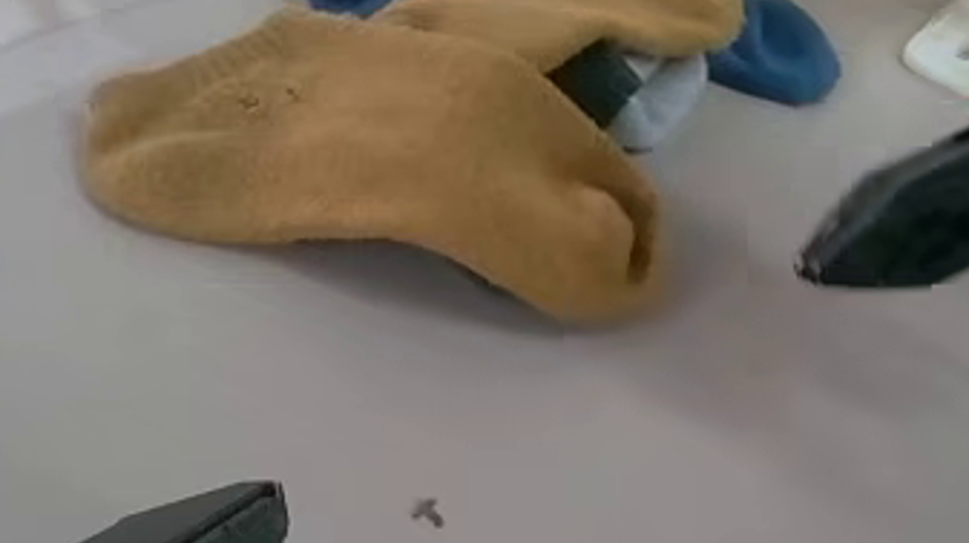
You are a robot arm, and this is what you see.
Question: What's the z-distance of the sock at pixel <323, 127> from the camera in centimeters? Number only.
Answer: 31.7

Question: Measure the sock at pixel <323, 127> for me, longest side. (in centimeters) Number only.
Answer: 16.6

